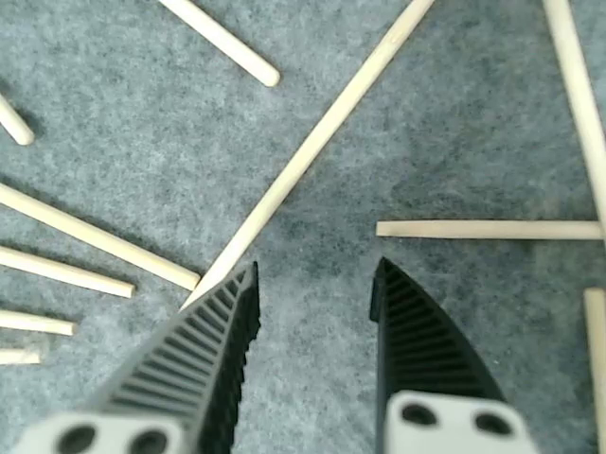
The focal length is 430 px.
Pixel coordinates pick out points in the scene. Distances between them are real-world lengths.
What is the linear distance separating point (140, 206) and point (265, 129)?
1.93 inches

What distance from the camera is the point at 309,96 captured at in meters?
0.134

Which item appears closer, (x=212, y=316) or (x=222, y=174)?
(x=212, y=316)

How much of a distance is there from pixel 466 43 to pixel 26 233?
0.155m

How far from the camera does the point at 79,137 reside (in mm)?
141

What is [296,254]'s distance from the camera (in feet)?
0.461

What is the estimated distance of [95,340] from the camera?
0.150 metres

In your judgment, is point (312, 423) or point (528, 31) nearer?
point (528, 31)

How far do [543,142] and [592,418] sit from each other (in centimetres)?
9.2

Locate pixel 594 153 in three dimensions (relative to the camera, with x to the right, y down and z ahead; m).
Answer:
(0.086, -0.022, 0.126)

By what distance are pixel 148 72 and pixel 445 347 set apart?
0.388 ft

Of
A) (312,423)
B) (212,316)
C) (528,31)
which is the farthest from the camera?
(312,423)

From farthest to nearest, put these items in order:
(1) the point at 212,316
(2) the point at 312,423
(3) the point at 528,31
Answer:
1. (2) the point at 312,423
2. (3) the point at 528,31
3. (1) the point at 212,316

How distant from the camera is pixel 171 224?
142 millimetres

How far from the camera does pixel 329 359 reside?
0.474 feet

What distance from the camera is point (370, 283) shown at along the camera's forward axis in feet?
0.460

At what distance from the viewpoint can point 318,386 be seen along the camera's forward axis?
0.146m

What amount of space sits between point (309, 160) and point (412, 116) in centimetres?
3.4

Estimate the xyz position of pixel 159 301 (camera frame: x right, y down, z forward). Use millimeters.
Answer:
(-48, 25, 146)

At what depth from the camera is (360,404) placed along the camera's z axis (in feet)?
0.478

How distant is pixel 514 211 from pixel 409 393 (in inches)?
3.30

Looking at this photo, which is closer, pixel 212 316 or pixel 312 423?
pixel 212 316

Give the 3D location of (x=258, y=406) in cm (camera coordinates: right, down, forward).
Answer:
(-1.5, 6.1, 14.9)
